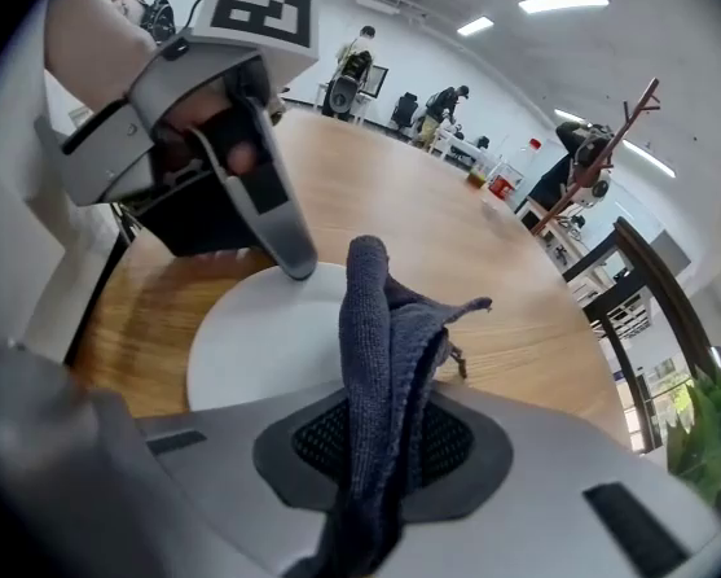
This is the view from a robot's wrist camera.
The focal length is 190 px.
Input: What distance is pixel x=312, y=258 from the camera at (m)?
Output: 0.134 meters.
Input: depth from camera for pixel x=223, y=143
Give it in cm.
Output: 6.8 centimeters.
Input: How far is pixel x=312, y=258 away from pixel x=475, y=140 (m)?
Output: 6.117 meters.
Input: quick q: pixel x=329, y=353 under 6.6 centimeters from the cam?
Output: No.
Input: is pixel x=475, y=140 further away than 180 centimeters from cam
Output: Yes.
